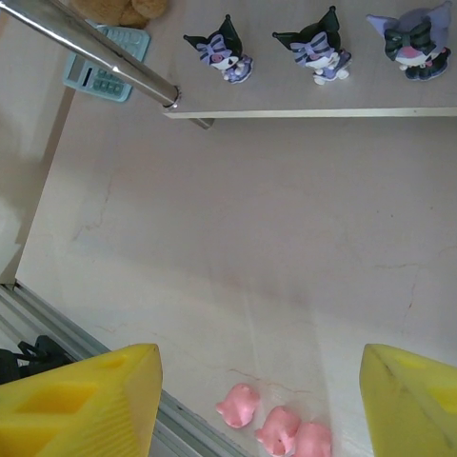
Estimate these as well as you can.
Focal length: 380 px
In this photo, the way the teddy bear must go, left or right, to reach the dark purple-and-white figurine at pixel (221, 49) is right.
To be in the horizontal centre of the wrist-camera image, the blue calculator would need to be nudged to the right.
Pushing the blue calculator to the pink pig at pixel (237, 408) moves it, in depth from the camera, closer
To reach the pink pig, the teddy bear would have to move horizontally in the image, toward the right.
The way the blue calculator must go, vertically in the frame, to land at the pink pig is down.
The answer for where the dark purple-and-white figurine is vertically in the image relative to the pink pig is up.
